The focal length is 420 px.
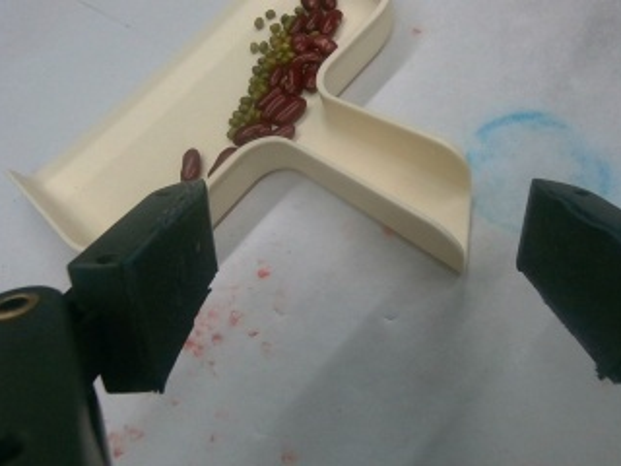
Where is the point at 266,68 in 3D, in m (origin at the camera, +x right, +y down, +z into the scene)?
(-0.020, -0.075, 0.195)

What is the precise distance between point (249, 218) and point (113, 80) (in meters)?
0.134

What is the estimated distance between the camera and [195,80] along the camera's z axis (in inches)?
8.41

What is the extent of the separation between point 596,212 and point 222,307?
117 mm

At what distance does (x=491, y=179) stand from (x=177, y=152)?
13.4 centimetres

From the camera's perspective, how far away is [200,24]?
0.780 ft

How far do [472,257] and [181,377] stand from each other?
10.3cm

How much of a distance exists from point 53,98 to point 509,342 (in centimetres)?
26.1

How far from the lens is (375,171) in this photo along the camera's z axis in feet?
0.512

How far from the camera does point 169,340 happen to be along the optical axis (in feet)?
0.273

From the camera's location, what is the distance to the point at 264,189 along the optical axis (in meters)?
0.169

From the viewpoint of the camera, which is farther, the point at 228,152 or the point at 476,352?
the point at 228,152

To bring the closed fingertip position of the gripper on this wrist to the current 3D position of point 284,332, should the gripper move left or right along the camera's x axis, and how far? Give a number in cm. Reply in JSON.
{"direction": "left", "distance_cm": 2.2}

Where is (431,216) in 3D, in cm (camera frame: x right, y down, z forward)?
(4.1, -0.6, 14.0)

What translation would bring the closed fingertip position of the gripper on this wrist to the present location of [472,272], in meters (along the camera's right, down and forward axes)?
(0.037, 0.017, 0.021)

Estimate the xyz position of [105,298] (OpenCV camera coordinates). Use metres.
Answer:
(-0.034, 0.011, 0.072)

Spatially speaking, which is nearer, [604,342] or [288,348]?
[604,342]

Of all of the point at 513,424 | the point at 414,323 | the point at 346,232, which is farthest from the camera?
the point at 346,232

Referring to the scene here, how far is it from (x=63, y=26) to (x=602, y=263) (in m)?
0.328

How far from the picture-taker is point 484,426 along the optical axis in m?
0.109

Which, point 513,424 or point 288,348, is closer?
point 513,424

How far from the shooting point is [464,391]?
0.374 ft

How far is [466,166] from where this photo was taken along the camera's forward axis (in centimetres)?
13.1

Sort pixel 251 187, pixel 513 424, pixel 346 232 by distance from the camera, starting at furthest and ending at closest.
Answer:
1. pixel 251 187
2. pixel 346 232
3. pixel 513 424

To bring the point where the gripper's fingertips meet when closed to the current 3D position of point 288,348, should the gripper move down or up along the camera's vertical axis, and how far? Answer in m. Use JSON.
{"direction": "down", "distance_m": 0.042}

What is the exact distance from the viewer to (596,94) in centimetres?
14.2

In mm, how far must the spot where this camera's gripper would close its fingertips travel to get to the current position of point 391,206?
25
